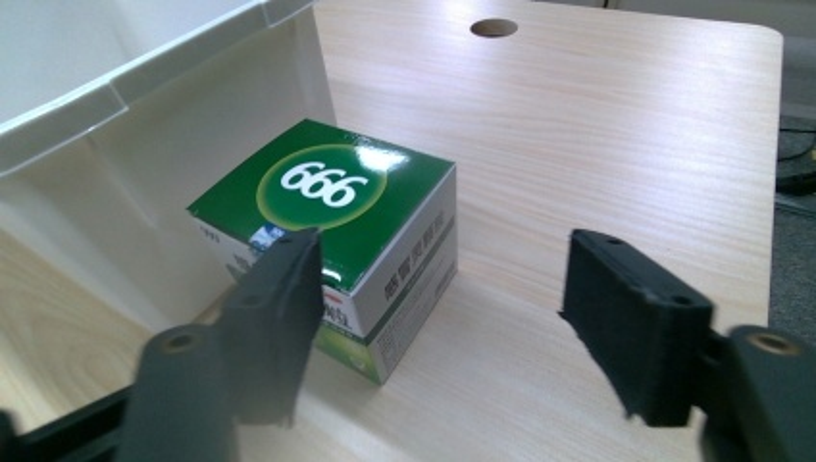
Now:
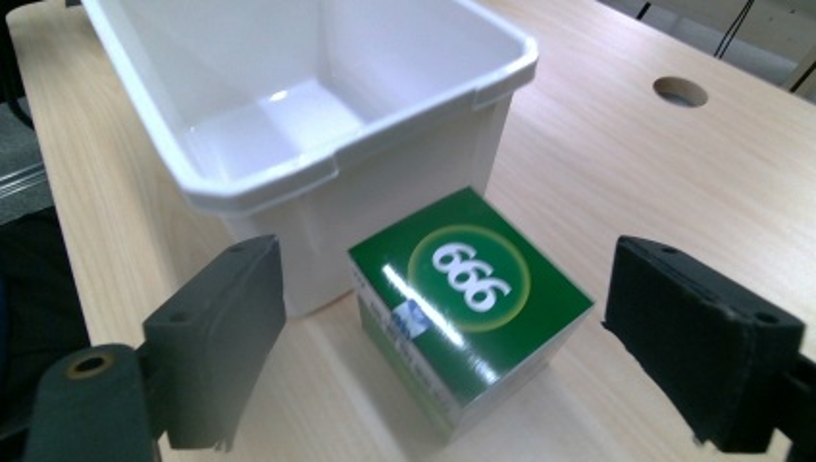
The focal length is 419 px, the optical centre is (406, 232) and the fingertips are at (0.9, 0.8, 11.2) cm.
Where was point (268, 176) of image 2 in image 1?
[25, 118]
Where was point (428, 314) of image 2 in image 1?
[287, 228]
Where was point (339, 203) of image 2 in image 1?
[156, 158]
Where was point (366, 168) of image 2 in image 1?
[169, 109]
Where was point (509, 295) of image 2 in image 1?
[368, 184]
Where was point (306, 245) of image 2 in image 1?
[139, 220]
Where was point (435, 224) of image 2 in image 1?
[277, 156]
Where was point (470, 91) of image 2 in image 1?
[256, 6]
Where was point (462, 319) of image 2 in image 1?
[324, 219]
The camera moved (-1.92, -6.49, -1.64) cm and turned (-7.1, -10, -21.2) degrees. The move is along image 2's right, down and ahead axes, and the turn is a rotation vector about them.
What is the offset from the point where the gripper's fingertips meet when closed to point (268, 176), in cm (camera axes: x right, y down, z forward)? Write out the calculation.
Same point in image 1: (25, 118)
Lens distortion: small
Without the rotation = (25, 118) rotated by (7.1, 10, 21.2) degrees = (191, -33)
Shift in y = -33 - 176 = -209 px
Pixels from centre = -33 - 232 = -265 px
Depth = (focal length · move down - pixels from centre · move ahead) / shift = (419 · (-6.49) - (-265) · (-1.64)) / (-209) = (-2719.31 - 434.6) / (-209) = -3153.91 / (-209) = 15.1 cm
Right of the camera = (x - centre x) · depth / focal length = (268 - 406) · 15.1 / 419 = -5.0 cm
Down from the camera = (y - centre y) · depth / focal length = (176 - 232) · 15.1 / 419 = -2.0 cm
Offset = (right, down, depth) - fingertips = (-5.0, -2.0, 15.1) - (0.9, 0.8, 11.2) = (-5.9, -2.8, 3.9) cm
Would closing now pinch that exact spot? no
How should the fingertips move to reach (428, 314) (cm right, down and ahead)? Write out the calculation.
Same point in image 1: (287, 228)
Lens distortion: small
Without the rotation = (287, 228) rotated by (7.1, 10, 21.2) degrees = (379, 149)
Shift in y = 149 - 314 = -165 px
Pixels from centre = 149 - 232 = -83 px
Depth = (focal length · move down - pixels from centre · move ahead) / shift = (419 · (-6.49) - (-83) · (-1.64)) / (-165) = (-2719.31 - 136.12) / (-165) = -2855.43 / (-165) = 17.3 cm
Right of the camera = (x - centre x) · depth / focal length = (428 - 406) · 17.3 / 419 = 0.9 cm
Down from the camera = (y - centre y) · depth / focal length = (314 - 232) · 17.3 / 419 = 3.4 cm
Offset = (right, down, depth) - fingertips = (0.9, 3.4, 17.3) - (0.9, 0.8, 11.2) = (0.0, 2.6, 6.1) cm
Would closing now pinch that exact spot? no
